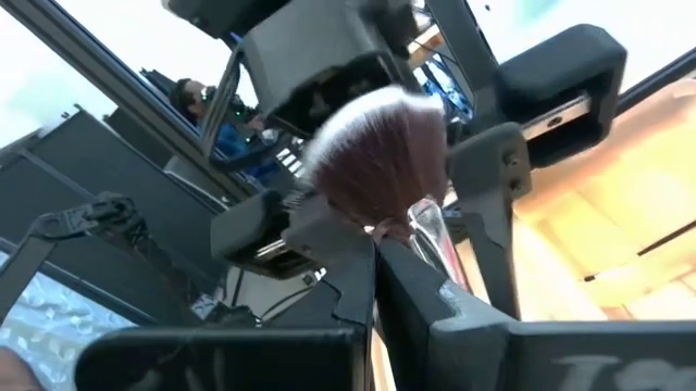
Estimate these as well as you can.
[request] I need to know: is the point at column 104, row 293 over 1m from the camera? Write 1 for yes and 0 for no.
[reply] 1
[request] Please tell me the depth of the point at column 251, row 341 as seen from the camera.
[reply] Around 0.034m
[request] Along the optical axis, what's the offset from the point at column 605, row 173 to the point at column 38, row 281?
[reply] Around 1.562m
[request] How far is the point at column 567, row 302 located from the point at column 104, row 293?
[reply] Around 2.679m
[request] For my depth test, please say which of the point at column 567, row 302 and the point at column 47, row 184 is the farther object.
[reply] The point at column 47, row 184
